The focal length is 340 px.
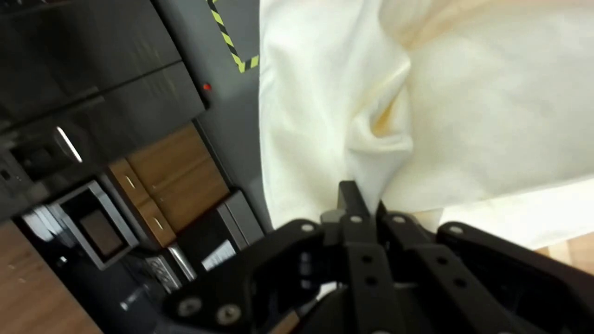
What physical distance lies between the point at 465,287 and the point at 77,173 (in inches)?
91.31

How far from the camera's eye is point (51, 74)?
1886 mm

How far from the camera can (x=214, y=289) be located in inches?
3.47

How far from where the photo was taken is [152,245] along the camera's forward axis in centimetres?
252.2

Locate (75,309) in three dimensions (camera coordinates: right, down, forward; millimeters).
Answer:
(-1573, 1011, 2417)

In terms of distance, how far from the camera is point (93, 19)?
6.775 ft

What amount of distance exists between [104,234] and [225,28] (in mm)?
1669

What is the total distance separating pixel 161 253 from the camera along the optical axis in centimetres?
247.0

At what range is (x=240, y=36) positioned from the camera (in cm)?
213.6

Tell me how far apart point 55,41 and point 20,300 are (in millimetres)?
1639

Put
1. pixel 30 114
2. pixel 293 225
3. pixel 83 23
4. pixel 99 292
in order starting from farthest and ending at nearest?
pixel 99 292
pixel 83 23
pixel 30 114
pixel 293 225

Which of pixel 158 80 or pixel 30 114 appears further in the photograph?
pixel 158 80

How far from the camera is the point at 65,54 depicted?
76.45 inches

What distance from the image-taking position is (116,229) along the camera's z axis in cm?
248.7

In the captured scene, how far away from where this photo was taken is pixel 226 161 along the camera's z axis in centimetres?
297.2

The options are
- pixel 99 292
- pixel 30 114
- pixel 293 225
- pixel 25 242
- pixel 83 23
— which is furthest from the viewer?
pixel 99 292

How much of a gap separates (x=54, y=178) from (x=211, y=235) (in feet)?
4.031

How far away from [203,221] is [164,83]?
3.631ft

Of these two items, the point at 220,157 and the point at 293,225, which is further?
the point at 220,157

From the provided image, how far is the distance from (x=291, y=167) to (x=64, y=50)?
231.3 centimetres

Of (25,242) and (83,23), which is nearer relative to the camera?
(83,23)

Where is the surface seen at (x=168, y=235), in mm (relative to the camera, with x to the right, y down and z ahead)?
(-968, 512, 2555)

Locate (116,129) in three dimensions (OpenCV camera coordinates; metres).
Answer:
(-1.139, -0.236, 2.139)
